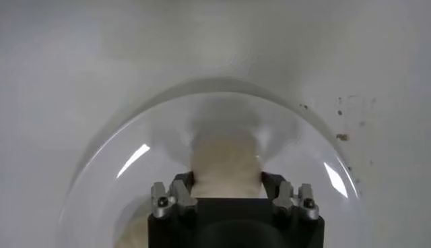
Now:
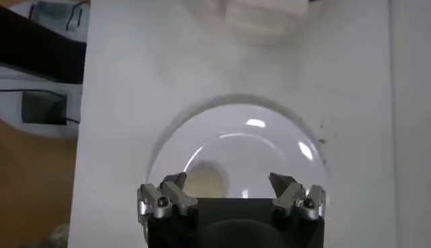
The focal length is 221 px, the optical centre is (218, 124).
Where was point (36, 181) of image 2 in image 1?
out of view
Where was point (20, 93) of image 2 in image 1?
out of view
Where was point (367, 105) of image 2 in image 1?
[407, 73]
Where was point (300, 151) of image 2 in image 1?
[312, 161]
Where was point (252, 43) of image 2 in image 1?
out of view
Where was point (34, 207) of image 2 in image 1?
out of view
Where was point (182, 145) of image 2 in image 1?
[112, 175]
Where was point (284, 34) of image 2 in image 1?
out of view
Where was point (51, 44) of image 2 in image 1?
out of view
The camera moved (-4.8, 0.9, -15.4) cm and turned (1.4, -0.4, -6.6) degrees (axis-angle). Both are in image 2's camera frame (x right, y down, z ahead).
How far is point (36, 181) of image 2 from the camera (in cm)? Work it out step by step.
Same point in image 1: out of view, so can't triangulate
Depth: about 103.8 cm
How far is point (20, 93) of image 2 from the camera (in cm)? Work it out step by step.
Same point in image 1: out of view, so can't triangulate
Depth: about 88.4 cm
